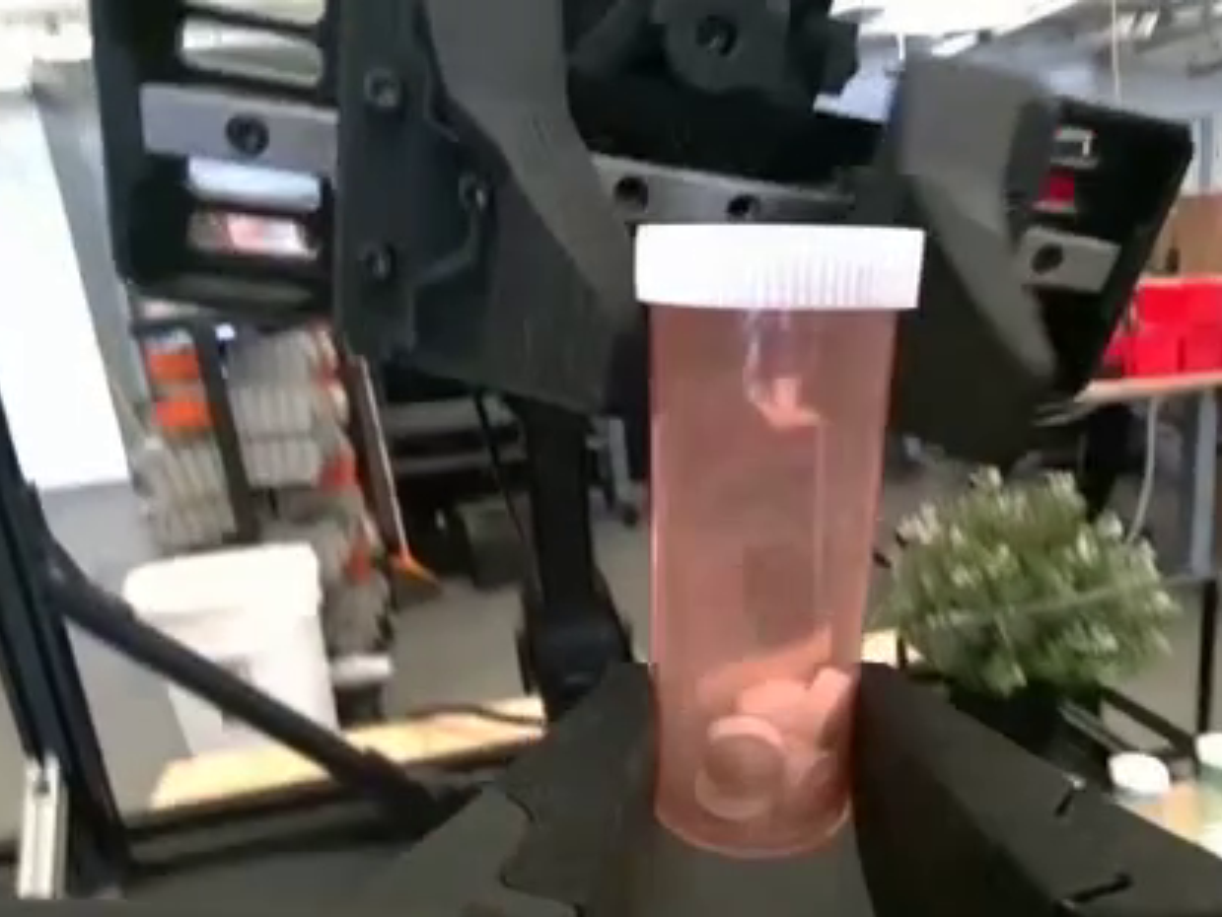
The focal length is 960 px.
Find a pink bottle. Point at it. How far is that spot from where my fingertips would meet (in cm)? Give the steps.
Where the fingertips would meet: at (745, 698), depth ≈ 10.9 cm
Pink bottle: at (776, 300), depth ≈ 8.2 cm
Forward = object depth - fingertip depth = 8.2 - 10.9 = -2.7 cm
Right of the fingertips ≈ 0.0 cm
Down from the fingertips ≈ -3.9 cm
Total distance = √(forward² + right² + down²) = √((-2.7)² + 0.0² + (-3.9)²) = 4.7 cm
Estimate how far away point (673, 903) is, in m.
0.60
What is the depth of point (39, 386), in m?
4.59
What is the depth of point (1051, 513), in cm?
63.6
